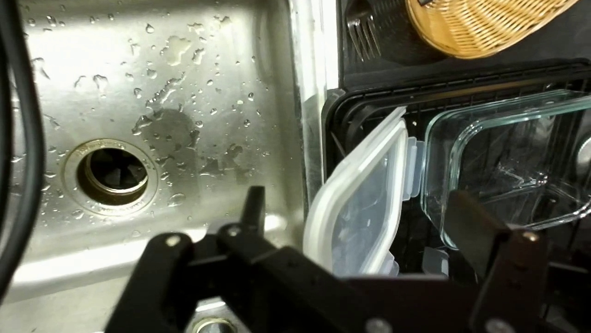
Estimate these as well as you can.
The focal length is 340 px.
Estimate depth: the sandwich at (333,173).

sandwich not found

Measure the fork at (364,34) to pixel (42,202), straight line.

approximately 45.3 cm

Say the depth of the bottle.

not in the image

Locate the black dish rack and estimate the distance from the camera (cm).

(415,88), 30.3 cm

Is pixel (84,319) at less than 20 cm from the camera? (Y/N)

N

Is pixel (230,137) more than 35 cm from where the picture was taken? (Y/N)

Y

